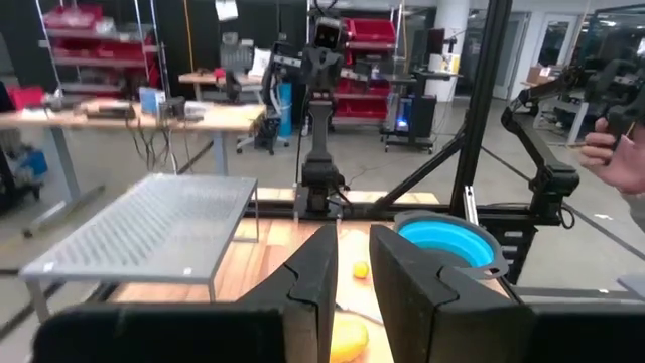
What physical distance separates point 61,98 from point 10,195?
93.2cm

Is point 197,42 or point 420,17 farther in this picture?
point 420,17

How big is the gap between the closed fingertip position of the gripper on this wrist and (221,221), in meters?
0.443

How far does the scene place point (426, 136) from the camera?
3.917 m

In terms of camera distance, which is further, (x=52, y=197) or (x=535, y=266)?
(x=52, y=197)

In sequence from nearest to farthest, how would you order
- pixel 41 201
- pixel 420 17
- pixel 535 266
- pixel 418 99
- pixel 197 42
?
pixel 535 266, pixel 41 201, pixel 418 99, pixel 197 42, pixel 420 17

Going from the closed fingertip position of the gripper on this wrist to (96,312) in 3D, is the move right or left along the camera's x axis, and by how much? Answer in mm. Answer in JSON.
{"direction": "left", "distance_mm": 35}

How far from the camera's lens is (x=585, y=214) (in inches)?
104.53

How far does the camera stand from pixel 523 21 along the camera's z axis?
15.171 ft

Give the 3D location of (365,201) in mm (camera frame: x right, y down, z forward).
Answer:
(112, 47, 917)

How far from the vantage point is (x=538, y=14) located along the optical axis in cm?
453.9

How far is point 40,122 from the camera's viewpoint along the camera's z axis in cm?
187.6

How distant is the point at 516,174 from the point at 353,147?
1.833 metres

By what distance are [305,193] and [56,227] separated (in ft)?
7.463

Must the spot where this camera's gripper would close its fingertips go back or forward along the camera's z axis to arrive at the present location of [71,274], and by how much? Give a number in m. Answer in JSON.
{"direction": "forward", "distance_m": 0.280}

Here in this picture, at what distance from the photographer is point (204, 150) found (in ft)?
11.856

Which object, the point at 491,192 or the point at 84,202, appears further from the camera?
the point at 491,192

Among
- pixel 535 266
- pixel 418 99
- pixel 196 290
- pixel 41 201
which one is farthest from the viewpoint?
pixel 418 99

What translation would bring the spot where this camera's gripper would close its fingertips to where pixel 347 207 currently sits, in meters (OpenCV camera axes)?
(0.047, 0.041, 0.743)

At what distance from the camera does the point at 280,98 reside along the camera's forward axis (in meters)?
3.997

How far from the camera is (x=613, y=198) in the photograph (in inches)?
116.68

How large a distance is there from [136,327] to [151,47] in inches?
190.28

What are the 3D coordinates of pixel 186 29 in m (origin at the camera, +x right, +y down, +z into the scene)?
(-1.732, -1.936, 4.057)

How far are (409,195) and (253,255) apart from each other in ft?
1.618

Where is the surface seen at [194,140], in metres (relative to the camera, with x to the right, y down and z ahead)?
(-1.556, -0.517, 3.861)

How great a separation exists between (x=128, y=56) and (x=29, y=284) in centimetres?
447.9

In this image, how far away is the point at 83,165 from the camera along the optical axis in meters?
3.225
